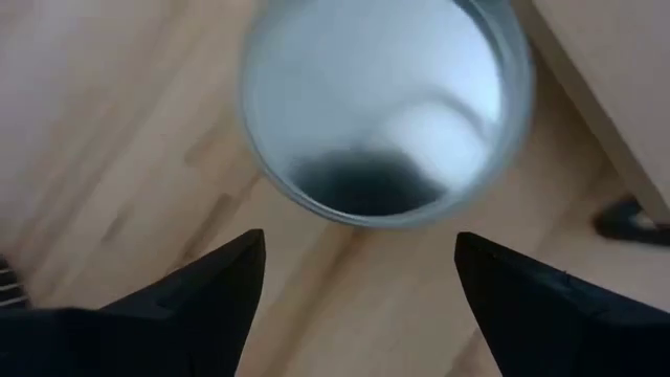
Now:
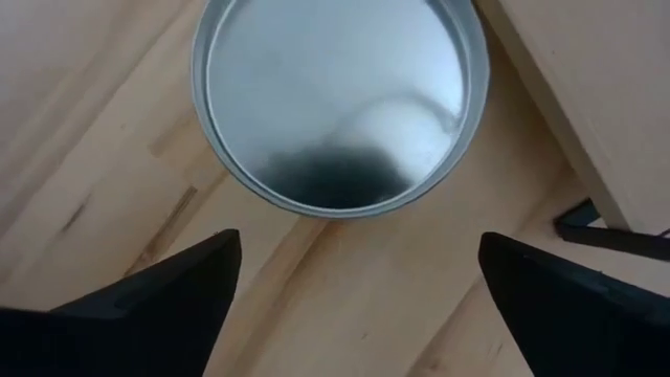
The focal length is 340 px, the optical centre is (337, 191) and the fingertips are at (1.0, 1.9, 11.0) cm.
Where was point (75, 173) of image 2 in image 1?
[117, 185]
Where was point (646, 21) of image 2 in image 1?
out of view
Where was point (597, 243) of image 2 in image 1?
[639, 238]
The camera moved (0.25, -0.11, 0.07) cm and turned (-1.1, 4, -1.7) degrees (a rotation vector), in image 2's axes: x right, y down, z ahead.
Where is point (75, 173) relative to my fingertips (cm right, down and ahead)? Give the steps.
In image 1: (117, 185)
Lens distortion: small
With the camera's turn undone = (117, 185) rotated by (1.1, -4, 1.7) degrees = (82, 171)
Shift in x = 82 − 75 = 7 px, too small to triangulate
Depth by eye ≈ 16.5 cm
Right of the camera ≈ -12.9 cm
Down from the camera ≈ -0.9 cm
Offset = (right, down, depth) − fingertips = (-12.9, -0.9, 16.5) − (1.0, 1.9, 11.0) = (-13.9, -2.8, 5.5) cm
If I closed now, would that point be between the fingertips? no
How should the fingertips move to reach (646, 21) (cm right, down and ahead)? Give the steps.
In image 1: out of view, so can't triangulate
Depth by eye ≈ 14.0 cm
Right of the camera ≈ 12.9 cm
Down from the camera ≈ -7.1 cm
Offset = (right, down, depth) − fingertips = (12.9, -7.1, 14.0) − (1.0, 1.9, 11.0) = (11.9, -9.0, 3.0) cm
If I closed now, would that point be between the fingertips? no
